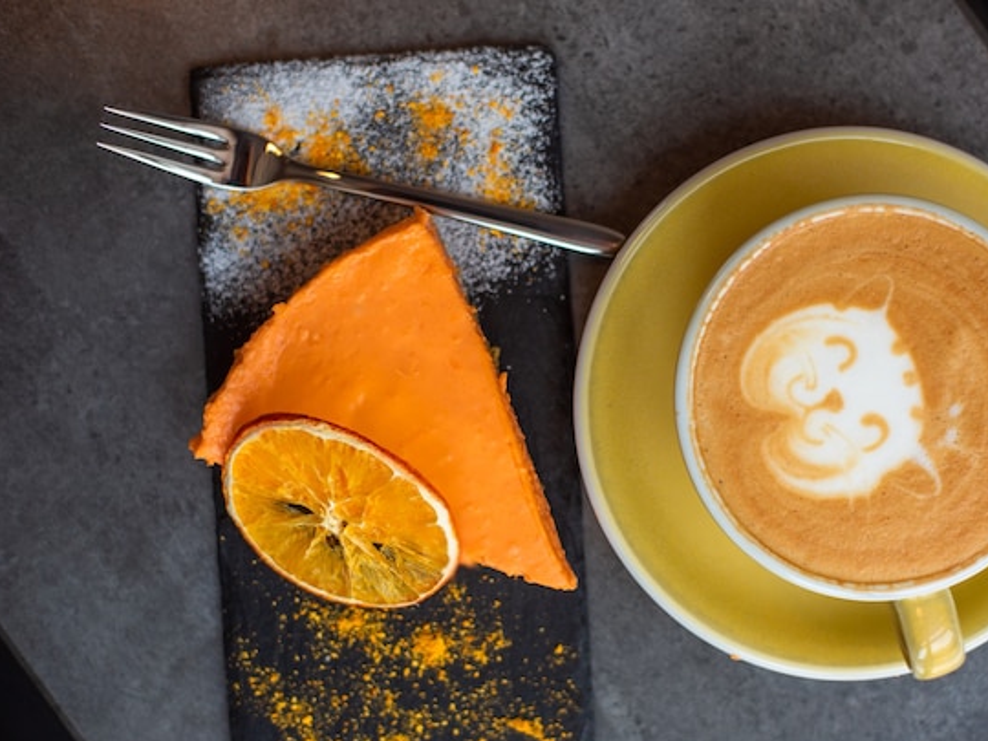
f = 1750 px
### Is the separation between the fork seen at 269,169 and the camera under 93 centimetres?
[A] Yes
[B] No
A

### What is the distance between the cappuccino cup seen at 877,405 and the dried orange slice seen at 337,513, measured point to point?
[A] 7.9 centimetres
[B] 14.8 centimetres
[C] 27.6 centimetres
B

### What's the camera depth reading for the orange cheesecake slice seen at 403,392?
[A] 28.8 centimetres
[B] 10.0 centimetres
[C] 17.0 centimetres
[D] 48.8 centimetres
D

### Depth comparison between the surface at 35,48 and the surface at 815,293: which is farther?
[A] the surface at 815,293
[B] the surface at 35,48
B

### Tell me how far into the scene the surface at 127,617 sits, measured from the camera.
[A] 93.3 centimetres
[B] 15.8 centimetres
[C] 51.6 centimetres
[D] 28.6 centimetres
C

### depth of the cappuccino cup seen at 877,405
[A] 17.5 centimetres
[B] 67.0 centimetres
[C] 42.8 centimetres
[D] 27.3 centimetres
C

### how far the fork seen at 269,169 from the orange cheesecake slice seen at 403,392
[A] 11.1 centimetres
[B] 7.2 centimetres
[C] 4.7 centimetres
B

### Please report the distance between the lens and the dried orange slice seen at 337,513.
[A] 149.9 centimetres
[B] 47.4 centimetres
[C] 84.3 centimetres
B

